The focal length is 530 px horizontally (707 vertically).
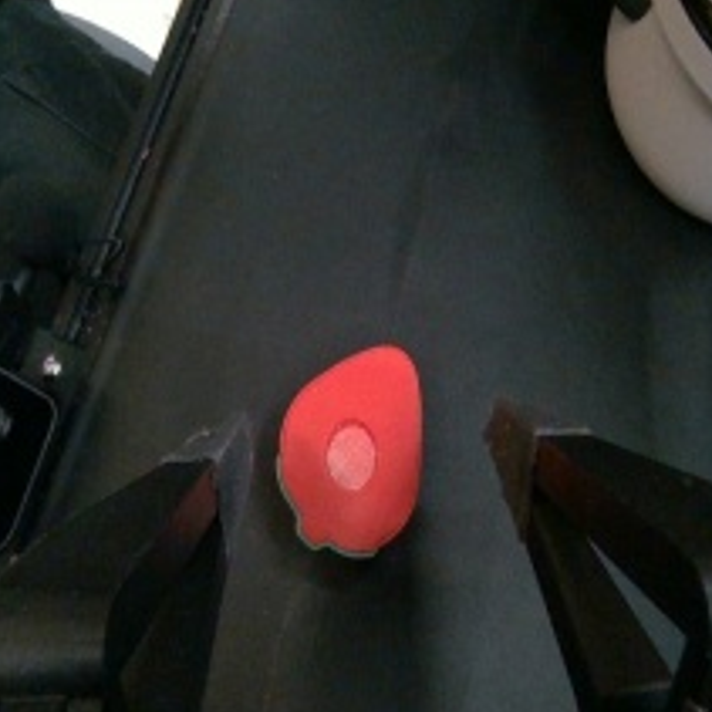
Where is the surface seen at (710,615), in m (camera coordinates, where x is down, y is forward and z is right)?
(0.026, 0.071, 0.048)

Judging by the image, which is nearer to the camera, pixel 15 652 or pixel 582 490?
pixel 15 652

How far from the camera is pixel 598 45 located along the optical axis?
0.259m

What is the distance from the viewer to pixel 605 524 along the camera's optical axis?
0.094m

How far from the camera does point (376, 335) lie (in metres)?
0.209

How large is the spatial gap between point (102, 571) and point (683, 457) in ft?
0.706

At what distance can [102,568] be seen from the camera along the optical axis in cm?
7.7

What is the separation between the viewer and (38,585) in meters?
0.073

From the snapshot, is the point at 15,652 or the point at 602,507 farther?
the point at 602,507

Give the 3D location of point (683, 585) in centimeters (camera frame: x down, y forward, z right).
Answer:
(2.5, 7.6, 4.7)

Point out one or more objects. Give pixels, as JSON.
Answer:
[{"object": "black table", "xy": [555, 308]}]

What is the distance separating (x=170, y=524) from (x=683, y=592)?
8.1 centimetres

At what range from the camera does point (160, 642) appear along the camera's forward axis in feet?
0.348

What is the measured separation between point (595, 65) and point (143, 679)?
26.7 centimetres

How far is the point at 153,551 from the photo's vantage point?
0.084m

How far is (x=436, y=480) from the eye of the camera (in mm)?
204

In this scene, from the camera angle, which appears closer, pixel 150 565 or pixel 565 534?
pixel 150 565

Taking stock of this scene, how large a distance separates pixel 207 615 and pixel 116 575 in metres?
0.040
